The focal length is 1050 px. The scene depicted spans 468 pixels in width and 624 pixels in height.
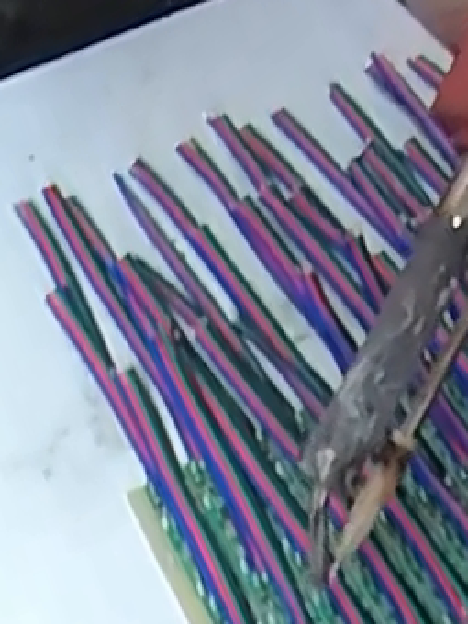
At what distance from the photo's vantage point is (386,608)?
262 millimetres

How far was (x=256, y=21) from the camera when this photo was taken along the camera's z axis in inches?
14.89

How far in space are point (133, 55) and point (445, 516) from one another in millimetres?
188

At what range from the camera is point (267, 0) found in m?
0.38

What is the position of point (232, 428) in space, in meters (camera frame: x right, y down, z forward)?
(-0.001, 0.031, 0.283)

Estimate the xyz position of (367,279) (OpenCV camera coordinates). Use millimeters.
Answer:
(36, -9, 287)

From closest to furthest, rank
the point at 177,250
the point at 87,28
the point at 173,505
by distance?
1. the point at 173,505
2. the point at 177,250
3. the point at 87,28

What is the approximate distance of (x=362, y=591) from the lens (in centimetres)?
26.3

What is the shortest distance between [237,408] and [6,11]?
206mm

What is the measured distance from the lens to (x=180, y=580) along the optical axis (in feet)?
0.87

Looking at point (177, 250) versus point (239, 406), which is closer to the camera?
point (239, 406)

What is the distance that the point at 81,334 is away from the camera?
0.968ft

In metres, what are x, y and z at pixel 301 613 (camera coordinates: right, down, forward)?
(0.016, 0.071, 0.261)

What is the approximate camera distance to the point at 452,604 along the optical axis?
0.26 m

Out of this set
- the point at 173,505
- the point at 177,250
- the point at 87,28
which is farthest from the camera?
the point at 87,28

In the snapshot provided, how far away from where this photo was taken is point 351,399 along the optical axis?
0.764ft

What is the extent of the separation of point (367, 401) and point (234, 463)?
0.191ft

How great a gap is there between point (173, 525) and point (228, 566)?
0.66 inches

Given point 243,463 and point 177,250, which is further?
point 177,250

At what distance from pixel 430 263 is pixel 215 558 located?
92mm

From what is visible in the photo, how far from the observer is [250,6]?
0.38 metres

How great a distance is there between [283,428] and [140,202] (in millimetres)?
86
